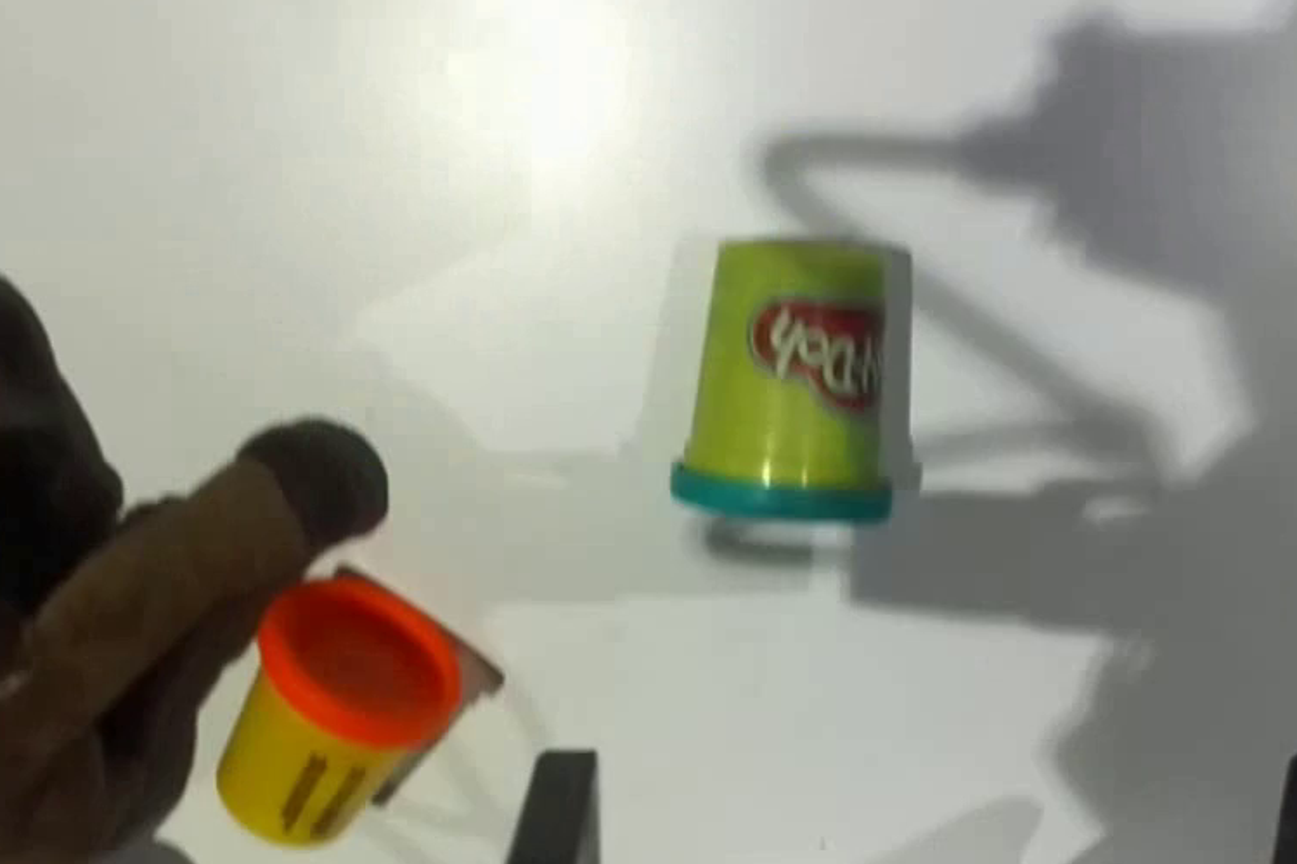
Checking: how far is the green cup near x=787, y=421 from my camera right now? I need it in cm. Somewhere near 27.4 cm.
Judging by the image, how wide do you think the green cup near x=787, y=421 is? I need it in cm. About 4.0 cm.
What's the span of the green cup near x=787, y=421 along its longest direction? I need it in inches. Looks like 2.4 in.
